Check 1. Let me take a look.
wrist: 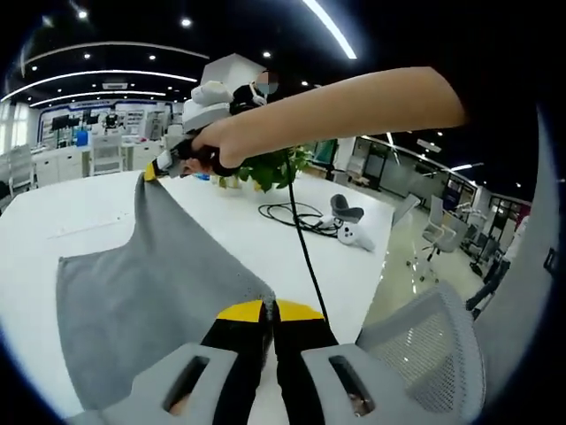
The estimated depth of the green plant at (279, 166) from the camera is 0.667 m.
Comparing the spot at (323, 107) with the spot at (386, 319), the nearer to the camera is the spot at (323, 107).
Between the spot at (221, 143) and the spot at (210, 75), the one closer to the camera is the spot at (221, 143).
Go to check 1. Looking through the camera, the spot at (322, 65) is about 2.739 m away.
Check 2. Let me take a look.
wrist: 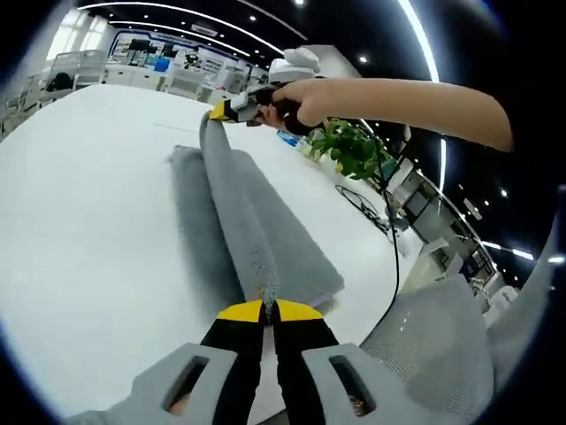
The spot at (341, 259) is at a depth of 0.328 m.
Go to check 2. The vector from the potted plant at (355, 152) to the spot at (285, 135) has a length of 0.447 m.
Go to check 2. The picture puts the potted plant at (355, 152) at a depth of 0.739 m.
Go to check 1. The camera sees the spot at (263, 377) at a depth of 0.171 m.
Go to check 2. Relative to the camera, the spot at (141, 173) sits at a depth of 0.212 m.
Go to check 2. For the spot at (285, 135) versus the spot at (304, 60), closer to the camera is the spot at (304, 60).
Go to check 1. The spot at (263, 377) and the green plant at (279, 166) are 0.626 m apart.
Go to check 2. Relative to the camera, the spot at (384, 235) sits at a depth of 0.637 m.
